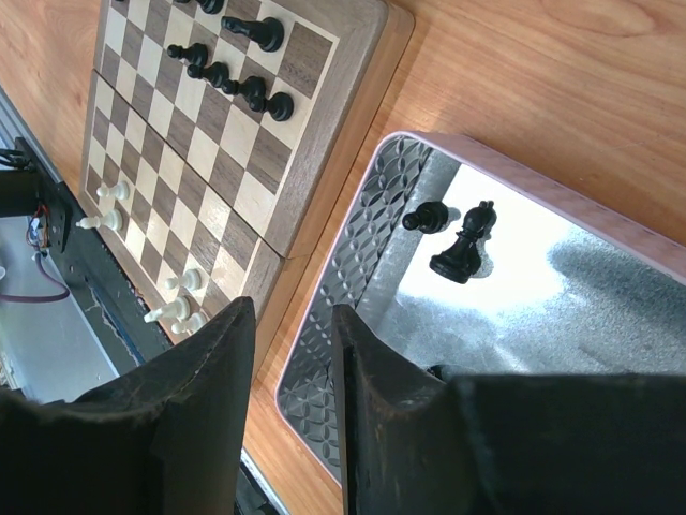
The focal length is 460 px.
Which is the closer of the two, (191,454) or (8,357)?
(191,454)

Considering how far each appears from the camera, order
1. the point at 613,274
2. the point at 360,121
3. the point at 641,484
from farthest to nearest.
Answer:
1. the point at 360,121
2. the point at 613,274
3. the point at 641,484

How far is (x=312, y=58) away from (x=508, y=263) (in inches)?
5.53

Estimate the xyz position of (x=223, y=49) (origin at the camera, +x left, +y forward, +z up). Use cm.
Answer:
(7.4, 27.9, 12.9)

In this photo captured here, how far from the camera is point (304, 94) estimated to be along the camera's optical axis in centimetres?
24.2

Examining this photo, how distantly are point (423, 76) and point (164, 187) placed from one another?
21.7 cm

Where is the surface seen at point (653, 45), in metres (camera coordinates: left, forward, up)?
(-0.109, 0.169, 0.075)

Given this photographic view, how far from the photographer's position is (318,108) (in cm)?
23.8

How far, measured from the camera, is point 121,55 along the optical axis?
14.22 inches

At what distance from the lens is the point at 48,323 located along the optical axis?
2.164ft

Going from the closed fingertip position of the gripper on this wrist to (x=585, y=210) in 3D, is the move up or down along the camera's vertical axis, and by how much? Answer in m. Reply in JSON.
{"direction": "up", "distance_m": 0.033}

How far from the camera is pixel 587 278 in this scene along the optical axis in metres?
0.191

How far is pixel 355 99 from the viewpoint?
0.741ft

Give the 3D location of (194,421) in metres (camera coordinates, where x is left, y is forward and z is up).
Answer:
(0.025, 0.077, -0.028)

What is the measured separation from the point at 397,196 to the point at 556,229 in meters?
0.072

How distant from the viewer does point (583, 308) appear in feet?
0.636

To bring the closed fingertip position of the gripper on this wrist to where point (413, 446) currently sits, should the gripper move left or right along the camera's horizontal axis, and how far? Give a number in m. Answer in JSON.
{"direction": "right", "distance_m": 0.024}

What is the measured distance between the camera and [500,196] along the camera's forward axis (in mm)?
208

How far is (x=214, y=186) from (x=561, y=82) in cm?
21.0

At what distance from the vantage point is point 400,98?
9.27 inches

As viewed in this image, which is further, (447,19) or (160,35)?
(160,35)

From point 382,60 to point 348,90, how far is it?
21 millimetres

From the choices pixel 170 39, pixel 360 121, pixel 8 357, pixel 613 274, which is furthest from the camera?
pixel 8 357

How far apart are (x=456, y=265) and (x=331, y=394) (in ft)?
0.403

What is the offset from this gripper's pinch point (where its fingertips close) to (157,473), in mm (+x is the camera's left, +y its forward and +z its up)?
(7, -90, -11)

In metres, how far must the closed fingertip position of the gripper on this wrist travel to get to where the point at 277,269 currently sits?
0.131

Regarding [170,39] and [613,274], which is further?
[170,39]
